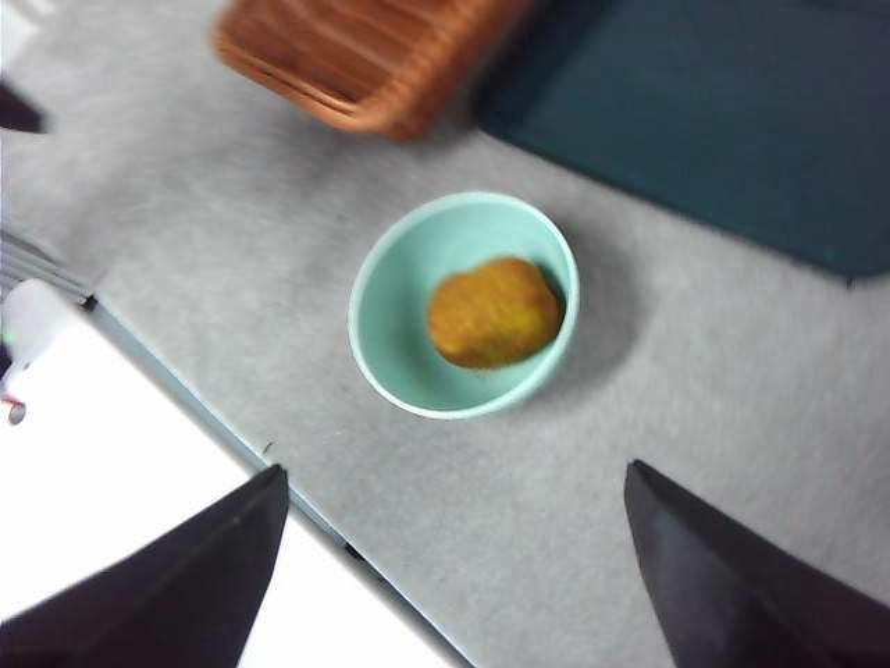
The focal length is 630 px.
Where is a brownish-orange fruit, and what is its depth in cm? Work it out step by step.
Pixel: (492, 313)
Edges: (431, 338), (551, 291)
Span in the image = √((551 − 431)² + (338 − 291)²) = 129 px
Real span ≈ 6.5 cm
Distance = focal length × real span ÷ span in the image = 630 × 6.5 ÷ 129 = 31.7 cm
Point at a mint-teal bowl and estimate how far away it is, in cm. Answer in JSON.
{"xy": [459, 230], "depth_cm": 34.4}
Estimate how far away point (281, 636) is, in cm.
34.5
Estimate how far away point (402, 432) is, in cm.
36.2
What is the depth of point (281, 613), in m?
0.349
